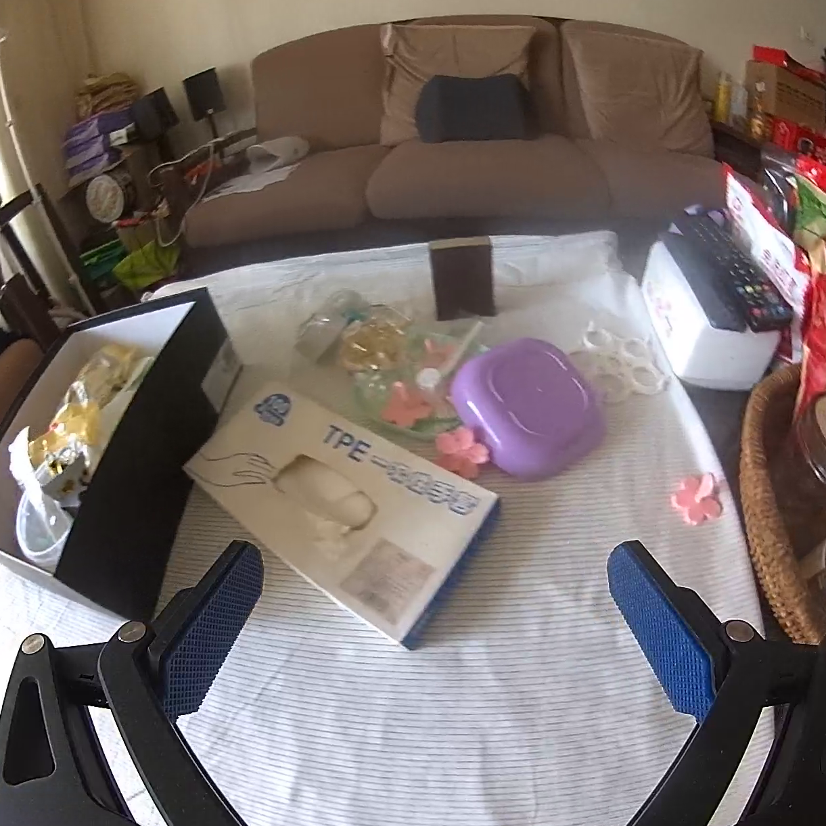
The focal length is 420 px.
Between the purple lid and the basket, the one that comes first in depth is the basket.
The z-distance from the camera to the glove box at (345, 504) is 326 mm.
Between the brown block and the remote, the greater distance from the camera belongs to the brown block.
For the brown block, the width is 68 mm.
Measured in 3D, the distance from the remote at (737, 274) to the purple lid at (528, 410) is 252 mm.
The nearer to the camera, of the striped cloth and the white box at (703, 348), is the striped cloth.
